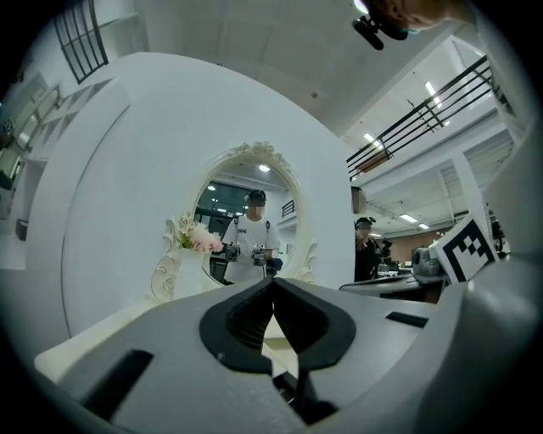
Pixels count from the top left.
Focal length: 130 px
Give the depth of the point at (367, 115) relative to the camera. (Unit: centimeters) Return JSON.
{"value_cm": 307.5}
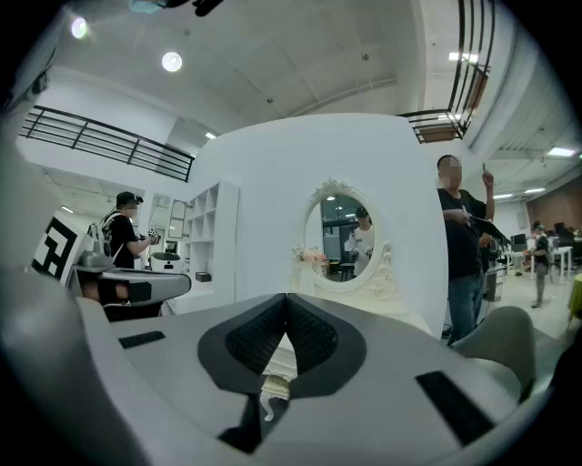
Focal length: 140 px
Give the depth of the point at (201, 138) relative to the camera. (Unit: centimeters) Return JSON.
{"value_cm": 343.7}
